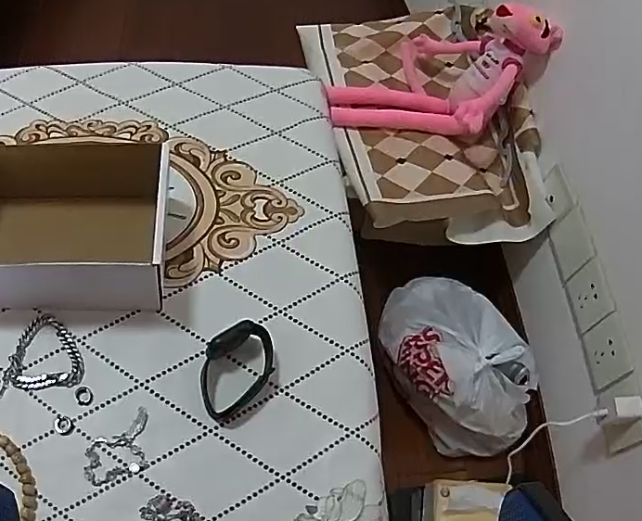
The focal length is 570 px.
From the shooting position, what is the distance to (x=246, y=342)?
0.444m

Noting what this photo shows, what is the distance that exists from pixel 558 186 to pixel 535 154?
82 mm

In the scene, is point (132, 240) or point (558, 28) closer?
point (132, 240)

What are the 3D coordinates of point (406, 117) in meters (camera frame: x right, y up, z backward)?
(0.146, 0.242, -0.938)

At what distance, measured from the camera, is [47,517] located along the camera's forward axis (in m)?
0.338

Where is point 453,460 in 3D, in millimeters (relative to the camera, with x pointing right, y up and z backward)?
(217, -314, -862)

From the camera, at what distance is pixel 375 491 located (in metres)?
0.398

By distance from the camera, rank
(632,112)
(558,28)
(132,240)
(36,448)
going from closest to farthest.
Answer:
1. (36,448)
2. (132,240)
3. (632,112)
4. (558,28)

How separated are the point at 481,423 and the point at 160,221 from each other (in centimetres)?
59.1

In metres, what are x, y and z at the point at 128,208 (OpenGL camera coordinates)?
(-0.169, 0.049, -0.485)

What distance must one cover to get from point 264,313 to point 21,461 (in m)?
0.223

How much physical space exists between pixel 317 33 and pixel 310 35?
1.6cm

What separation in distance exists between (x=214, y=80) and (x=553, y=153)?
0.559 meters

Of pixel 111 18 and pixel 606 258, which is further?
pixel 111 18

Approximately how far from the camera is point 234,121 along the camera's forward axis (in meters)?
0.573

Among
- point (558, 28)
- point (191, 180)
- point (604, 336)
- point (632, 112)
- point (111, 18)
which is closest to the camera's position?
point (191, 180)

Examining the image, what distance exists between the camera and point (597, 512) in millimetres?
708

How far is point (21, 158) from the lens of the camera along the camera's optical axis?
1.419ft

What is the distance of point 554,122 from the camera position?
0.859 metres

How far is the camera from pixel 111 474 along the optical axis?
36.5 centimetres

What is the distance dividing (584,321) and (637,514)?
29.0cm

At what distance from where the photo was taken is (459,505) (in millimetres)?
748

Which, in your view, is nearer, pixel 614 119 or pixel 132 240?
pixel 132 240
